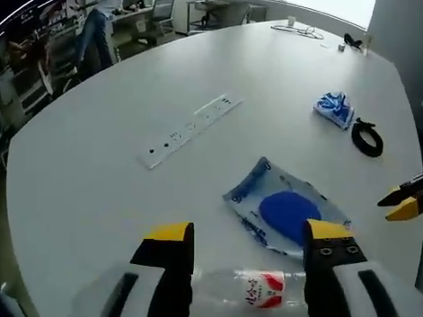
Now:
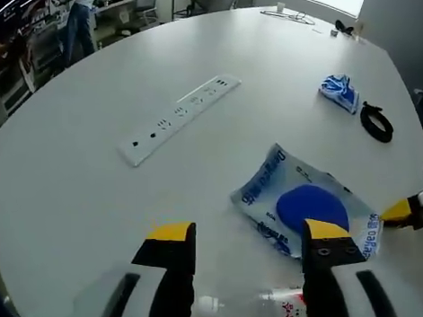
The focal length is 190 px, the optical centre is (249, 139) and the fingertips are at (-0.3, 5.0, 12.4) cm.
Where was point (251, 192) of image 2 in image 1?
[240, 193]
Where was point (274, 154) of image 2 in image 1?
[261, 164]
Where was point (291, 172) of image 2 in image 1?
[275, 180]
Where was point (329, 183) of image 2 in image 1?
[307, 191]
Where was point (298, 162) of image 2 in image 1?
[282, 172]
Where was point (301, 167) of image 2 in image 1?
[284, 176]
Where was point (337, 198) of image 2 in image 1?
[313, 203]
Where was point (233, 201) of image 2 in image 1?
[225, 200]
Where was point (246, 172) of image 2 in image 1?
[238, 178]
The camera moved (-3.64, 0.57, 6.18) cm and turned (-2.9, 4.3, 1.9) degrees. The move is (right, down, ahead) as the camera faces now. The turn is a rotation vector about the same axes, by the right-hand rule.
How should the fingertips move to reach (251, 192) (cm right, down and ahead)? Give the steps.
Same point in image 1: (240, 193)
Lens distortion: small
With the camera's turn undone = (240, 193) rotated by (2.9, -4.3, -1.9) degrees = (227, 184)
Shift in x = 227 − 251 = -24 px
Pixels from centre = 227 − 249 = -22 px
Depth = (focal length × move right − pixels from centre × move ahead) ÷ shift = (190 × (-3.64) − (-22) × 6.18) ÷ (-24) = (-691.6 − (-135.96)) ÷ (-24) = -555.64 ÷ (-24) = 23.2 cm
Right of the camera = (x − centre x) × depth ÷ focal length = (251 − 249) × 23.2 ÷ 190 = 0.2 cm
Down from the camera = (y − centre y) × depth ÷ focal length = (192 − 139) × 23.2 ÷ 190 = 6.5 cm
From the fingertips = (right, down, depth) − fingertips = (0.2, 6.5, 23.2) − (-0.3, 5.0, 12.4) = (0.5, 1.5, 10.8) cm
Between the fingers? no
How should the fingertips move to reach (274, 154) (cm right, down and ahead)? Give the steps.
Same point in image 1: (261, 164)
Lens distortion: small
With the camera's turn undone = (261, 164) rotated by (2.9, -4.3, -1.9) degrees = (247, 154)
Shift in x = 247 − 274 = -27 px
Pixels from centre = 247 − 249 = -2 px
Depth = (focal length × move right − pixels from centre × move ahead) ÷ shift = (190 × (-3.64) − (-2) × 6.18) ÷ (-27) = (-691.6 − (-12.36)) ÷ (-27) = -679.24 ÷ (-27) = 25.2 cm
Right of the camera = (x − centre x) × depth ÷ focal length = (274 − 249) × 25.2 ÷ 190 = 3.3 cm
Down from the camera = (y − centre y) × depth ÷ focal length = (154 − 139) × 25.2 ÷ 190 = 2.0 cm
From the fingertips = (right, down, depth) − fingertips = (3.3, 2.0, 25.2) − (-0.3, 5.0, 12.4) = (3.6, -3.0, 12.8) cm
Between the fingers? no
